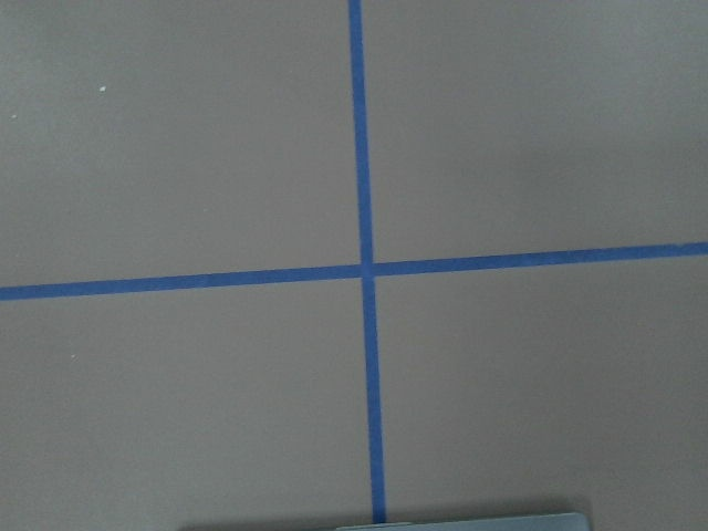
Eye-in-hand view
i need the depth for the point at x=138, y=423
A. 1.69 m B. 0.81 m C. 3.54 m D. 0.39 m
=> D. 0.39 m
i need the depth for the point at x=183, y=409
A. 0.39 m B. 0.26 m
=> A. 0.39 m
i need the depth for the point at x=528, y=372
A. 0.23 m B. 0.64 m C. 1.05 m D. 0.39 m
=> D. 0.39 m
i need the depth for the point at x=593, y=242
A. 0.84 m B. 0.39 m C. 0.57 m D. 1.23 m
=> B. 0.39 m
